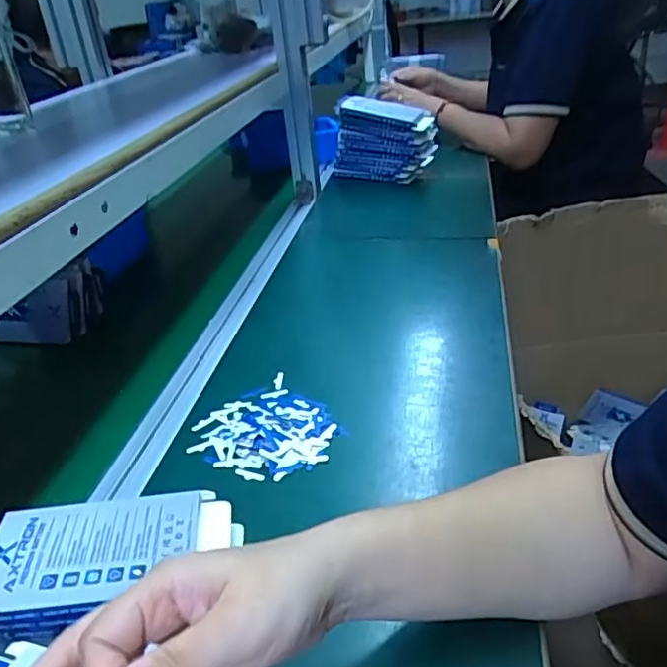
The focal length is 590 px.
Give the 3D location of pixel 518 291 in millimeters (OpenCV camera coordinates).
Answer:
(336, -77, 1090)

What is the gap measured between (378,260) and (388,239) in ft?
0.171

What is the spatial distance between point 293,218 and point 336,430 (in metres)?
0.514

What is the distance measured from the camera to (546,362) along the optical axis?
3.890 ft

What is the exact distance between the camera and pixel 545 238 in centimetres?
101.8

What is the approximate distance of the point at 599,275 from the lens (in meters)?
1.087

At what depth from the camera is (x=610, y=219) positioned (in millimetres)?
1012

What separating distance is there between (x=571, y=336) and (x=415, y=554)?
0.950 m

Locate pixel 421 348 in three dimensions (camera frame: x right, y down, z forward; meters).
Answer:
(0.090, 0.016, 0.615)

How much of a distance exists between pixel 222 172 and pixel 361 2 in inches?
26.72

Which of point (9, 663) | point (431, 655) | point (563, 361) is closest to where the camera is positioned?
point (9, 663)

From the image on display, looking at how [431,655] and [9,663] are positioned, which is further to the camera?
[431,655]

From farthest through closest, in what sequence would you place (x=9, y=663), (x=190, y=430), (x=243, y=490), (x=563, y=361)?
1. (x=563, y=361)
2. (x=190, y=430)
3. (x=243, y=490)
4. (x=9, y=663)

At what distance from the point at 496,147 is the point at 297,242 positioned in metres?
0.498

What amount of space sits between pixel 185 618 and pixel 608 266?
3.331ft

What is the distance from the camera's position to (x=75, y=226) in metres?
0.443

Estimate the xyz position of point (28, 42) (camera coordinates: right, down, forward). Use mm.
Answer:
(-779, -744, 1456)

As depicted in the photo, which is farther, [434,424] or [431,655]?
[434,424]

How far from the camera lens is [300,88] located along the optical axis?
100.0cm

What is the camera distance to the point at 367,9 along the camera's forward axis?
1.702 meters

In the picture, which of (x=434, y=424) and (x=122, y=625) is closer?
(x=122, y=625)

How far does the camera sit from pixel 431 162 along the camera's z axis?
117.8cm

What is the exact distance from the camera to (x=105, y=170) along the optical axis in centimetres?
48.5
